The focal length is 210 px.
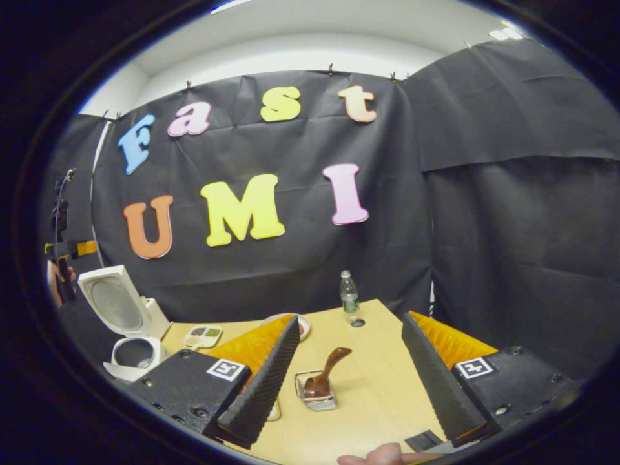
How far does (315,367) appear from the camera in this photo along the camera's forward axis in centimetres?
47.6

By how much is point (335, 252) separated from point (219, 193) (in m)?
0.628

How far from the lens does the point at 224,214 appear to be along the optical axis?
89.8cm

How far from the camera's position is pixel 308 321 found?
28.17 inches

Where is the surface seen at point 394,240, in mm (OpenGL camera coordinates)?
(430, -47, -1005)

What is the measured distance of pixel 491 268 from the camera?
614 mm

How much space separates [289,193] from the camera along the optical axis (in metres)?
0.945

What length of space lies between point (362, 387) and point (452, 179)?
40.87 inches

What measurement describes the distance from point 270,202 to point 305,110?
0.603 m

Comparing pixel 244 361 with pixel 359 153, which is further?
pixel 359 153

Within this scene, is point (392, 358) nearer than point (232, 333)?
Yes

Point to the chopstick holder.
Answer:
[315, 395]

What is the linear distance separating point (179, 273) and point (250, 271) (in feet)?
1.222

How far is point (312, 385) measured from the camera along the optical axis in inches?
13.11

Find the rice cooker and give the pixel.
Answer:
(126, 329)

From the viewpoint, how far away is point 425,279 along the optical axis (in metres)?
1.021

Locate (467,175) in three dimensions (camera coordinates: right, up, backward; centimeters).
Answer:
(70.0, 30.9, -71.7)

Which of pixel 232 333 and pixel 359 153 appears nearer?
pixel 232 333

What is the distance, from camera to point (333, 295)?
3.160ft
